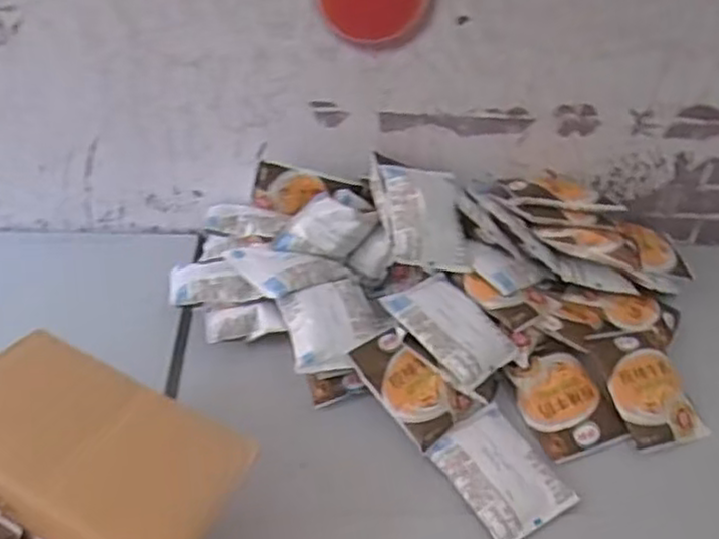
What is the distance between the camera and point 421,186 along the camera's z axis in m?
0.827

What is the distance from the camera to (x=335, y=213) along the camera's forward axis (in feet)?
2.735

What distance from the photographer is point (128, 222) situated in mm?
943

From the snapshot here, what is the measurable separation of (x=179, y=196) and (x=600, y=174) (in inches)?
20.81

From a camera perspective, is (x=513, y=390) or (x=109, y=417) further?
(x=513, y=390)

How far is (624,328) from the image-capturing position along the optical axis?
0.842m

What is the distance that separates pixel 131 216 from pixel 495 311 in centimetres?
47.5

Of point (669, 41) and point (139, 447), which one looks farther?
point (669, 41)

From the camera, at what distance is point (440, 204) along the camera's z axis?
0.827 metres

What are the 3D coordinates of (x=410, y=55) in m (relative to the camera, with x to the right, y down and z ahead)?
(0.056, -0.231, 0.795)

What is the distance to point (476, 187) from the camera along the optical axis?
919 mm

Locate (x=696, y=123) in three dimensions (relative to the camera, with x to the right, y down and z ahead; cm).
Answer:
(40.3, -17.5, 87.9)

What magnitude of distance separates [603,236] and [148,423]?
1.790 feet

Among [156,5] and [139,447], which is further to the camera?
[156,5]

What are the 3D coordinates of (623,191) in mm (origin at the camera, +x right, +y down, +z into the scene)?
(339, -100, 941)

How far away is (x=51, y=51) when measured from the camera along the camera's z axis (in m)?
0.776

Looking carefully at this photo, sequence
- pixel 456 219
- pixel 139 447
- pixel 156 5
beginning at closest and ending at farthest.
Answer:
pixel 139 447, pixel 156 5, pixel 456 219

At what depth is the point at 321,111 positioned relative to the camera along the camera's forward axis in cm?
84.2

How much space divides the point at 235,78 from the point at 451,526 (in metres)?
0.514

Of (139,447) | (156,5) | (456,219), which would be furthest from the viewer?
(456,219)

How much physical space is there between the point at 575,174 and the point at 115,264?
709 mm

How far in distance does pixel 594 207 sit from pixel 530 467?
31.5 cm

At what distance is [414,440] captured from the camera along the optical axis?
28.69 inches
